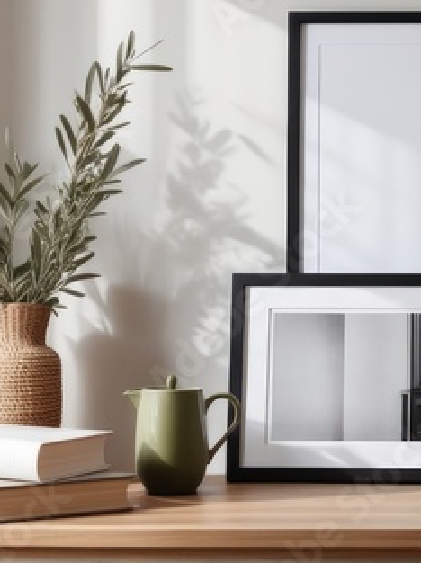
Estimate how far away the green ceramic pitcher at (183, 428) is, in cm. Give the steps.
Edges: (173, 375), (173, 495)
Actual size ≈ 18.4 cm
Apparent size = 495 − 375 = 120 px
Focal length ≈ 1200 px
Distance = focal length × actual size / apparent size = 1200 × 18.4 / 120 = 184.0 cm
